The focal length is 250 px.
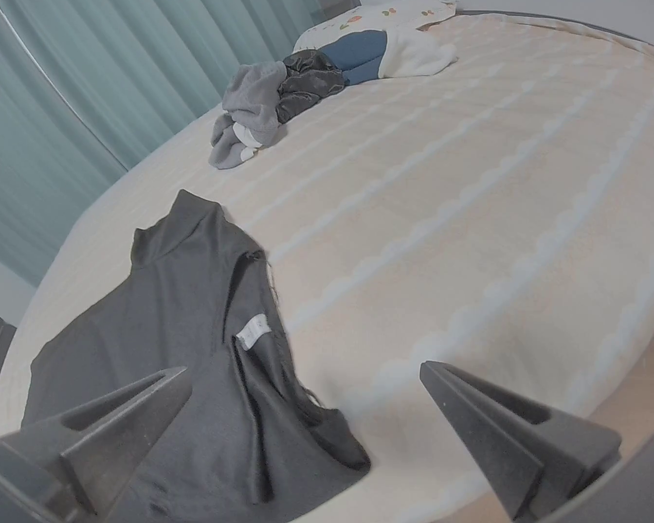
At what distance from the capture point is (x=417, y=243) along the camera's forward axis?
193 mm

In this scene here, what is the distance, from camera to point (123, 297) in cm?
30.1

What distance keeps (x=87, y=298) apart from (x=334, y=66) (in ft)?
2.302

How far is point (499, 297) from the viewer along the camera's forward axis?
146mm

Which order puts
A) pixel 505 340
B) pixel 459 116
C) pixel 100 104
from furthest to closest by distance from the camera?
pixel 100 104, pixel 459 116, pixel 505 340

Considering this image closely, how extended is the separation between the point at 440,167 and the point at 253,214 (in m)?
0.220

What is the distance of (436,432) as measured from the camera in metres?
0.119

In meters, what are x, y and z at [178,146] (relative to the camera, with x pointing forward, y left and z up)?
(0.810, 0.569, 0.444)

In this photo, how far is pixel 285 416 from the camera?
142 mm

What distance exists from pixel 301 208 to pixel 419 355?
0.626 feet

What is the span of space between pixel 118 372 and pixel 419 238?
1.118 ft

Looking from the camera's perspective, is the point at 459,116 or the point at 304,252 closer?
the point at 304,252

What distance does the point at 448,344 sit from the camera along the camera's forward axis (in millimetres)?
144

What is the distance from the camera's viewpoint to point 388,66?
38.6 centimetres

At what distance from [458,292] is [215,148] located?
493mm

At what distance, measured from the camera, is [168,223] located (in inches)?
13.76

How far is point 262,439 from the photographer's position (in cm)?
13.8

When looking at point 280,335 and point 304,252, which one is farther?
point 304,252

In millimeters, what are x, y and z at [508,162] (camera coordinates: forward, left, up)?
(201, -174, 90)

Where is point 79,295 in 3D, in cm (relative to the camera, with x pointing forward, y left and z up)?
(40.2, 54.8, -8.8)

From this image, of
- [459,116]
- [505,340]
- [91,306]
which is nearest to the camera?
[505,340]

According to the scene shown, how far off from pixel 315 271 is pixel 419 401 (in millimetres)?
127

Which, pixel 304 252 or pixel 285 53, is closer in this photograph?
pixel 304 252
